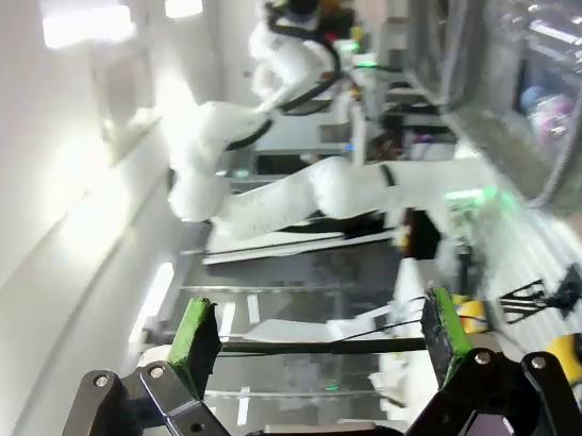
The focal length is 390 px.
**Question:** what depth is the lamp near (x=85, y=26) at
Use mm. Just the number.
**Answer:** 2068

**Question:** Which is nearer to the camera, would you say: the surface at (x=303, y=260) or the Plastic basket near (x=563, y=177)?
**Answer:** Plastic basket near (x=563, y=177)

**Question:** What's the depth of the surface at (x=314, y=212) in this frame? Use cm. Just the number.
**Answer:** 83.5

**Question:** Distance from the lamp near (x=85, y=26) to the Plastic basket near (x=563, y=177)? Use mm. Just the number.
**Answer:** 2687

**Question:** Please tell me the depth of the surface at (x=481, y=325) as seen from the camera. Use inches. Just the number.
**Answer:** 31.0

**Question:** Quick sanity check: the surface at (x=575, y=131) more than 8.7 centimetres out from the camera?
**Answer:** yes

